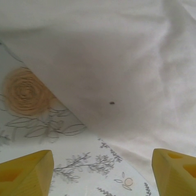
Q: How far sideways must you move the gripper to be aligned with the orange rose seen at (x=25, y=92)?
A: 6.2 centimeters left
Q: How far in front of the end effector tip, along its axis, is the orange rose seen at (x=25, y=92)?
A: ~4.7 centimeters
